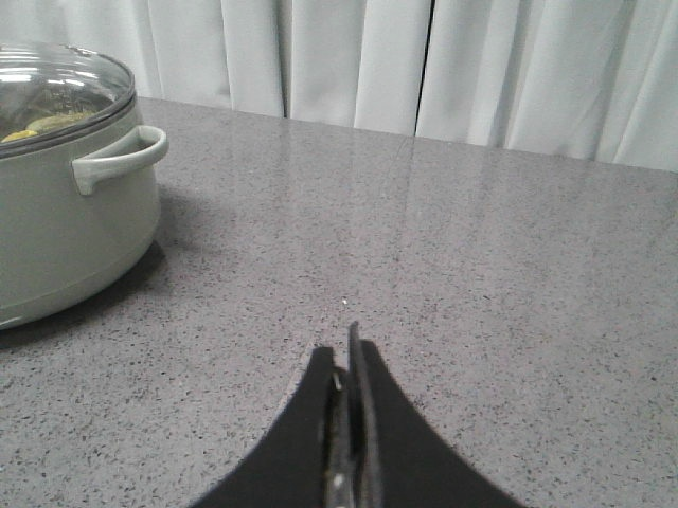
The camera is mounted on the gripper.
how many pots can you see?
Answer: Just one
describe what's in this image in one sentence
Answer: A grey-green pot with a clear lid sits at the left on a grey speckled surface, with a white panelled backdrop behind it and dark gripper fingers at the bottom.
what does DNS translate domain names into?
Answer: IP addresses
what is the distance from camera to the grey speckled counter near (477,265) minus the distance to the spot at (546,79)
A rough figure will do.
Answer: -0.19 m
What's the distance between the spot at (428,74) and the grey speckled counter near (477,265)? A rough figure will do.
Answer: 0.34 m
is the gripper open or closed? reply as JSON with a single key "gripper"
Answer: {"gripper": "closed"}
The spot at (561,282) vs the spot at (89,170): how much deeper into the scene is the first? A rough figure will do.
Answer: 0.13 m
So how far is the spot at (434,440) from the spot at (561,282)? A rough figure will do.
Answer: 0.42 m
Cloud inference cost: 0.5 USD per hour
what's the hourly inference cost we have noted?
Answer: 0.5 USD per hour
